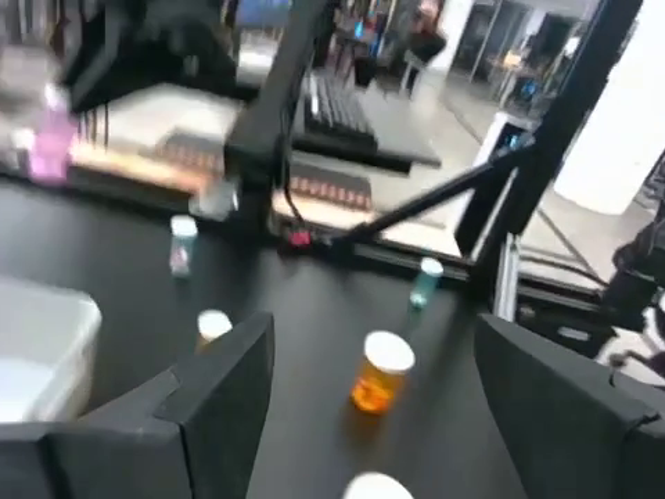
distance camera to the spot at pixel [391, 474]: 38.6 centimeters
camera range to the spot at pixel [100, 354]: 41.5 centimeters
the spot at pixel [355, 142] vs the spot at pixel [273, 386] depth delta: 53.4 centimeters
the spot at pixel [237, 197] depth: 64.7 centimeters
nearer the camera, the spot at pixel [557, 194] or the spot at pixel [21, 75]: The spot at pixel [21, 75]
